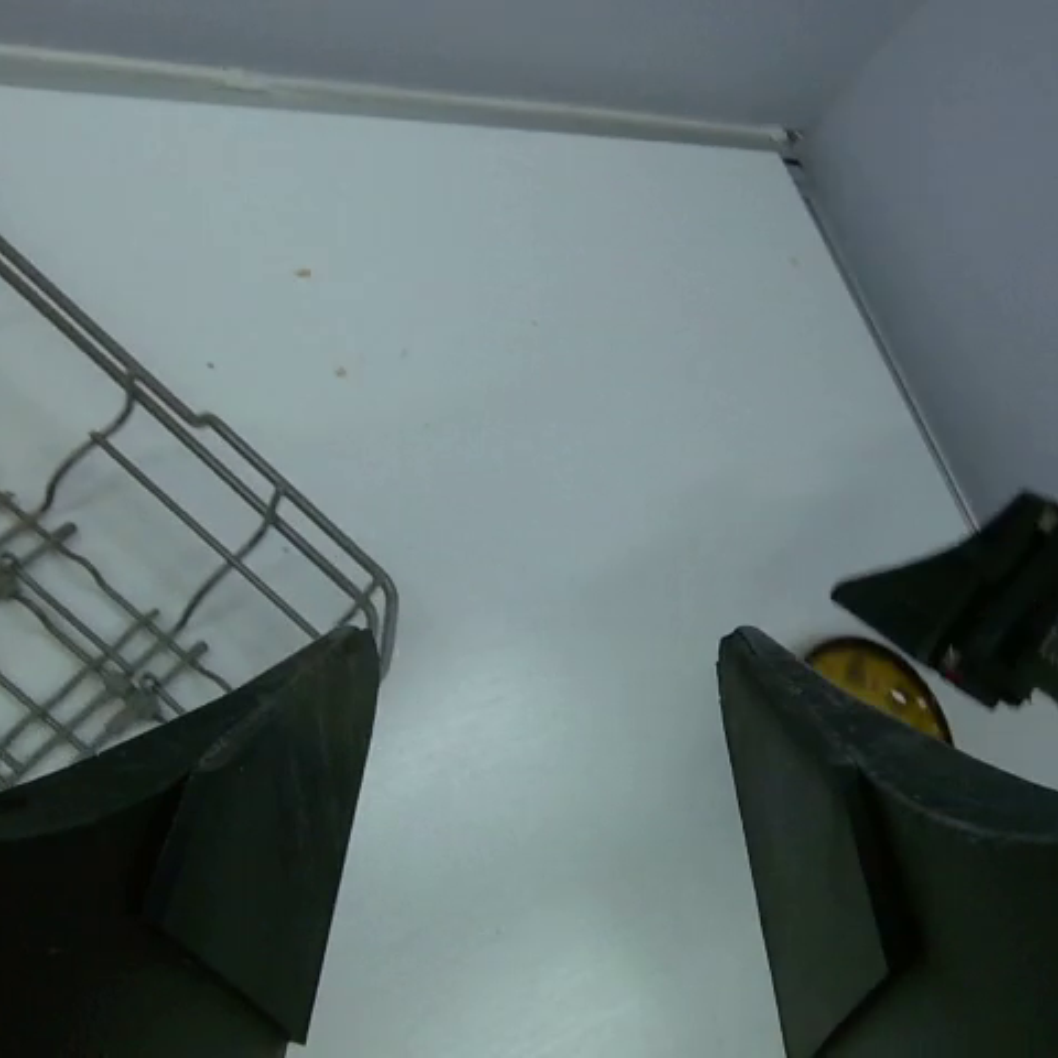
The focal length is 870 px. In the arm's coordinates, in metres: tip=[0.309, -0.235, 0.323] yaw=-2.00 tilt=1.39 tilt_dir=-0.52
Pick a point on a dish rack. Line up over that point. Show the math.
Dish rack: pixel (98, 560)
Spot straight below the gripper: (268, 854)
Gap right in the image ≈ -0.100 m
Gap up in the image ≈ 0.126 m
Image right, in the arm's axes = (cos(yaw), sin(yaw)) = (cos(-2.00), sin(-2.00)) = (-0.416, -0.909)
Image up, in the arm's axes = (-sin(yaw), cos(yaw)) = (0.909, -0.416)
Move = gap right × image right + gap up × image up = -0.100 × (-0.416, -0.909) + 0.126 × (0.909, -0.416) = (0.156, 0.038) m
Goal = tip + move = (0.309, -0.235) + (0.156, 0.038) = (0.465, -0.197) m
Distance to move = √(0.156² + 0.038²) = 0.161 m
Already lined up (within 0.02 m)? 0.161 ≥ 0.02, so no
